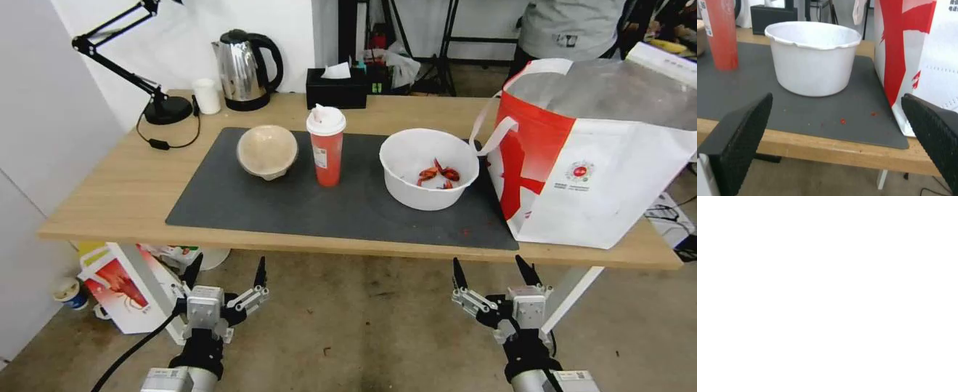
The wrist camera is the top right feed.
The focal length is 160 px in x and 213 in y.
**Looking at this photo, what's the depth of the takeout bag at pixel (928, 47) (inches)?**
Estimated at 8 in.

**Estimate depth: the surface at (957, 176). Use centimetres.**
I'd estimate 8 cm.

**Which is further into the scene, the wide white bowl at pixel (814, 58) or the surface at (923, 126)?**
Probably the wide white bowl at pixel (814, 58).

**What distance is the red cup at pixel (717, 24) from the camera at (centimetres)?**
That's 36 cm.

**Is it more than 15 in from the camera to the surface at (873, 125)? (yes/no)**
No

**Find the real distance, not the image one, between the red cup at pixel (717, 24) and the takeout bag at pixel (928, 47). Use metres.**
Just about 0.43 m.

